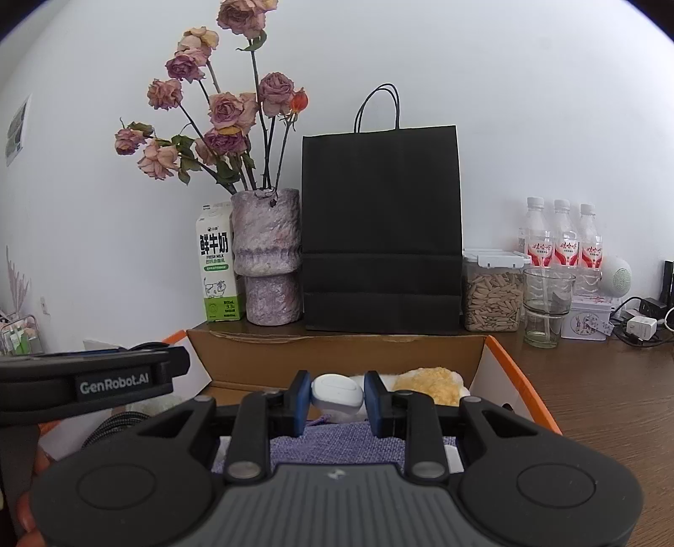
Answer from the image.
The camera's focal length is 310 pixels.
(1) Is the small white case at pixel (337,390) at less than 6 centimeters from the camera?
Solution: no
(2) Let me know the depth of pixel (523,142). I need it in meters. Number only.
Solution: 0.456
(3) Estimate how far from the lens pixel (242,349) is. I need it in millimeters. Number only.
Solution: 325
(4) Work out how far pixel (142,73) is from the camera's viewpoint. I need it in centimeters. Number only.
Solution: 58.1
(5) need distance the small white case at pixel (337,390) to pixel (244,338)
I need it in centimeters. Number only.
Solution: 21.5
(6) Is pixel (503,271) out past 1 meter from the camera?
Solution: no
